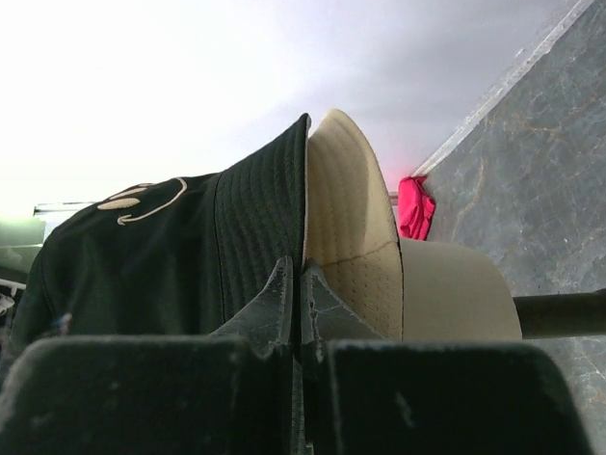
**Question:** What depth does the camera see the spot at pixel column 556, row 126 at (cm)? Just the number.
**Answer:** 43.6

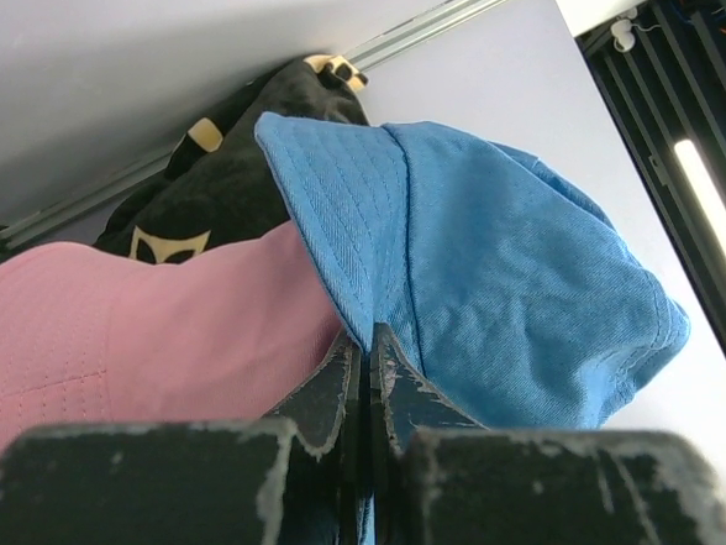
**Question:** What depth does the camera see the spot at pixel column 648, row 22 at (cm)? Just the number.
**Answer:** 203.6

